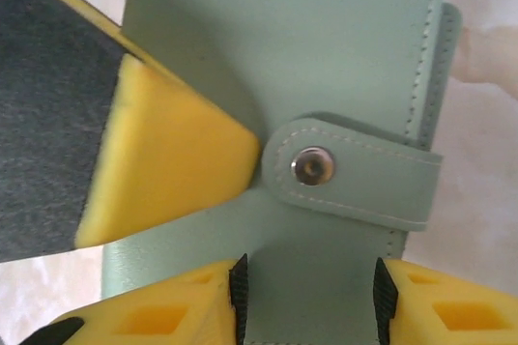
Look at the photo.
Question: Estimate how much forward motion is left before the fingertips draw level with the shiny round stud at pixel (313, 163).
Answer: 0.9 centimeters

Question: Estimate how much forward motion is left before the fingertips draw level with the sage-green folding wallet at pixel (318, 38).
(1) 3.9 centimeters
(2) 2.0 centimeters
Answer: (2)

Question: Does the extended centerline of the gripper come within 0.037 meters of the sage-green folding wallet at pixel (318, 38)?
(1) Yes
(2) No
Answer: (2)

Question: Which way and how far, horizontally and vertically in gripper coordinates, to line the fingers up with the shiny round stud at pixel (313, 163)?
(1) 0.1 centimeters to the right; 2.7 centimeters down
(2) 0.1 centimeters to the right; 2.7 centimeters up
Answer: (2)

